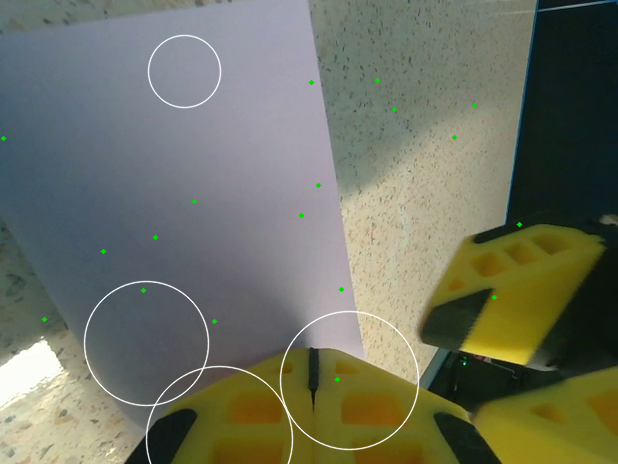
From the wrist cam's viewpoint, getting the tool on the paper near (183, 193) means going up.
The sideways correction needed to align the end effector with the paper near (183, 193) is 0.036 metres left.
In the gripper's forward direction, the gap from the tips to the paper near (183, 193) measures 0.028 metres.
